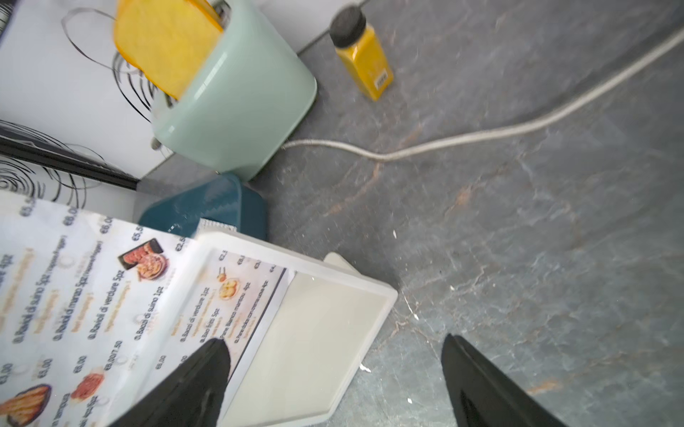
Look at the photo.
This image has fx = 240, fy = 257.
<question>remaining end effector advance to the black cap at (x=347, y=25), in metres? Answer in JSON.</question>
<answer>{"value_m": 0.268}</answer>
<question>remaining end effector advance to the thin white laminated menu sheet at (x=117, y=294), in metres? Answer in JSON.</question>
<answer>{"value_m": 0.035}</answer>
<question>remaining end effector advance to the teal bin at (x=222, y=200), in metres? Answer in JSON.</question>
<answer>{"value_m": 0.359}</answer>
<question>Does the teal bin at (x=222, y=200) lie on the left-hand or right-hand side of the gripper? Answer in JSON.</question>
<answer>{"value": "left"}</answer>
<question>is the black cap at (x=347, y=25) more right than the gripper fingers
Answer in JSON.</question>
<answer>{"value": true}</answer>
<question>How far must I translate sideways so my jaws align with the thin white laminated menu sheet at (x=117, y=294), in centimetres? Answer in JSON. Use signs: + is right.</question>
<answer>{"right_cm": -12.1}</answer>
